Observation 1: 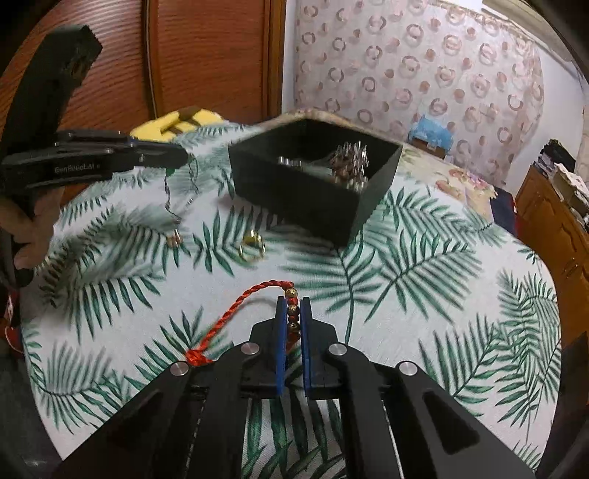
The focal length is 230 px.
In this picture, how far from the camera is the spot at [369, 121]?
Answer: I'd say 173.6 cm.
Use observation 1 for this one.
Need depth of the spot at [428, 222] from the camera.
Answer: Estimated at 20.6 cm.
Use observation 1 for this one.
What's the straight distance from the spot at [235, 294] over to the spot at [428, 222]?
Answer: It comes to 19.8 cm.
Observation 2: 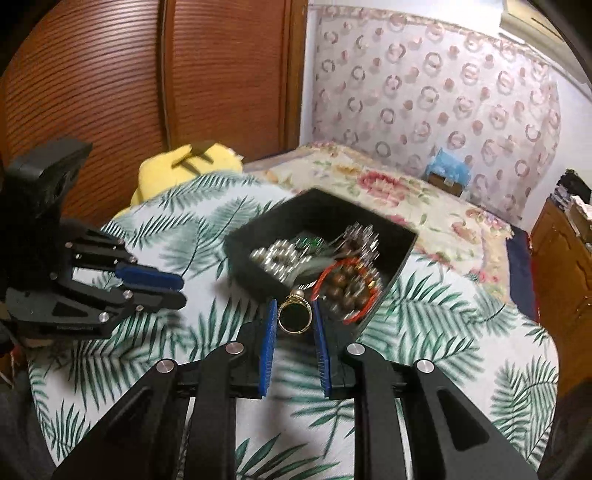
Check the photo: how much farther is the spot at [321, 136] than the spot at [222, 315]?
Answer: Around 189.8 cm, I think.
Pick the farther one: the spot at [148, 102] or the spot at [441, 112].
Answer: The spot at [441, 112] is further away.
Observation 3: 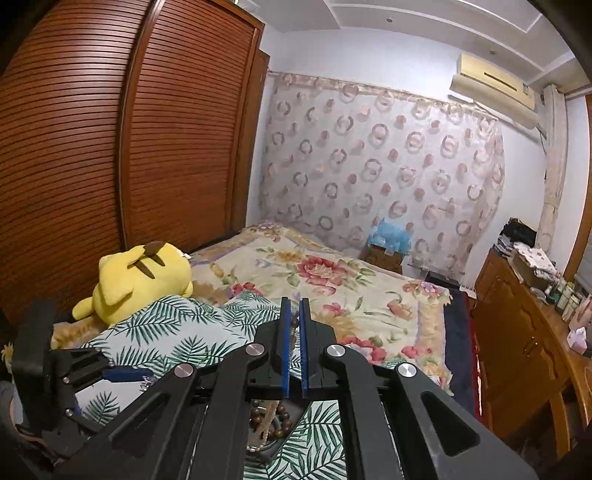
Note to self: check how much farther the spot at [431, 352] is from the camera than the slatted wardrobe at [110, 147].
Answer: Around 15.8 cm deeper.
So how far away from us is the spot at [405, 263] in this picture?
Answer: Its depth is about 192.8 cm.
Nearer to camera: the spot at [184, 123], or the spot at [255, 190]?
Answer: the spot at [184, 123]
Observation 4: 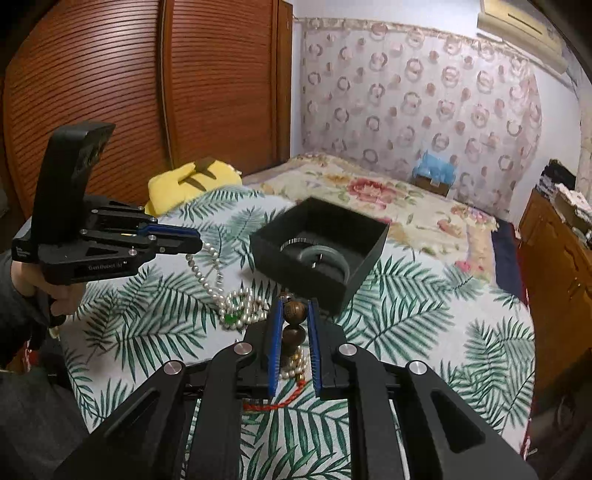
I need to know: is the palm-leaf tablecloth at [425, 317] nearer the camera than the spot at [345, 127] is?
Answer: yes
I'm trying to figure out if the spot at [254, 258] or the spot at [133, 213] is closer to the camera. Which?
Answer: The spot at [133, 213] is nearer.
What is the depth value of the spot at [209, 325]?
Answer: I'd estimate 22.8 cm.
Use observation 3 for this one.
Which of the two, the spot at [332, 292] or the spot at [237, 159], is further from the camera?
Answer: The more distant is the spot at [237, 159].
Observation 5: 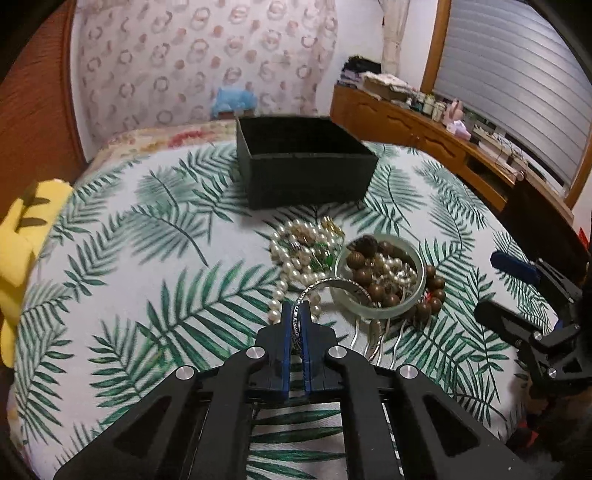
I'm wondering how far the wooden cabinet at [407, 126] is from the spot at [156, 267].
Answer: Best guess: 164.6 cm.
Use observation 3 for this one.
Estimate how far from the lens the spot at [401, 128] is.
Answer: It's roughly 157.4 cm from the lens.
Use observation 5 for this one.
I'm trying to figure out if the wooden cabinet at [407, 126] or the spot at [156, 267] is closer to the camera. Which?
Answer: I'd say the spot at [156, 267].
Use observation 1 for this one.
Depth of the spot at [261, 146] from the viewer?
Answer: Close to 21.6 cm.
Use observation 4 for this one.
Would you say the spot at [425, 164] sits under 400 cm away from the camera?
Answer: yes
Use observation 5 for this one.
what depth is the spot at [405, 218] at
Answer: Somewhere near 23.6 cm.
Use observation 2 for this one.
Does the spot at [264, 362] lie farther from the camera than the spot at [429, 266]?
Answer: no
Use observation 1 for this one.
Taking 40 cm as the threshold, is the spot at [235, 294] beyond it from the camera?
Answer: no
